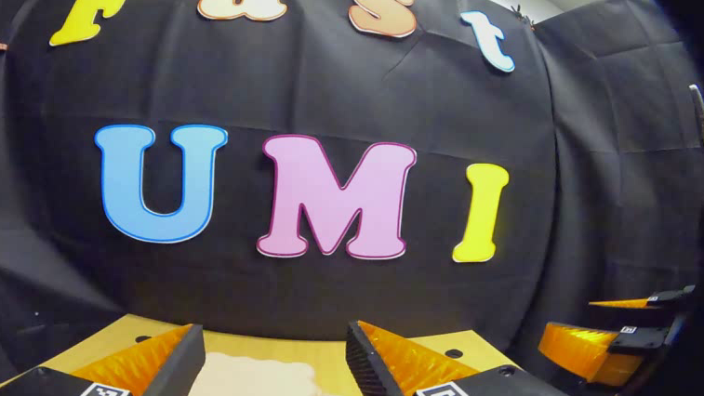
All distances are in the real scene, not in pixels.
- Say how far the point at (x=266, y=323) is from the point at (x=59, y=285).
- About 64.2cm
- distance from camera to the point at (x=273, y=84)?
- About 62.6cm
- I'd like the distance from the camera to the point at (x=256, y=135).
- About 61.7cm
